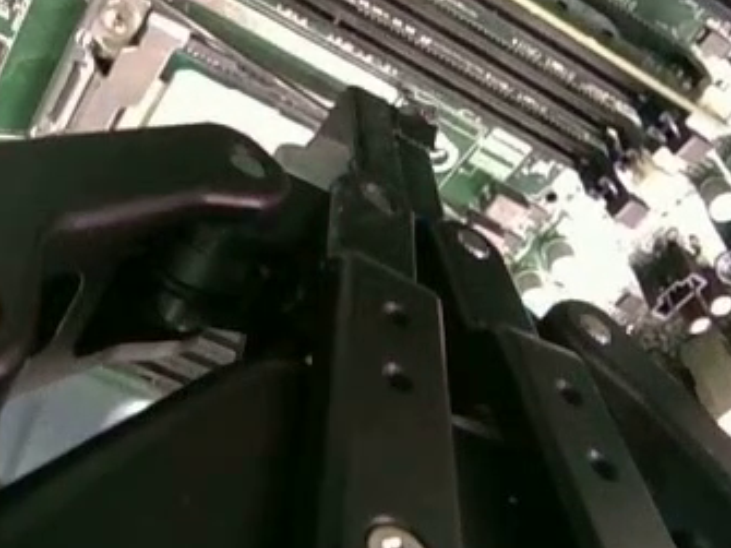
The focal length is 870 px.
point (310, 437) vs point (725, 380) nearer: point (310, 437)
spatial distance point (273, 99) to point (725, 380) (cm): 14.0
point (492, 215) distance from viewpoint (cm): 21.6
dist point (492, 215) to point (221, 522) (cm): 15.6
point (223, 191) depth value (cm): 10.3
further back: point (221, 522) or point (306, 223): point (306, 223)
point (273, 99) depth estimate (cm): 19.7
point (306, 223) / point (310, 437) distance (cm): 4.4
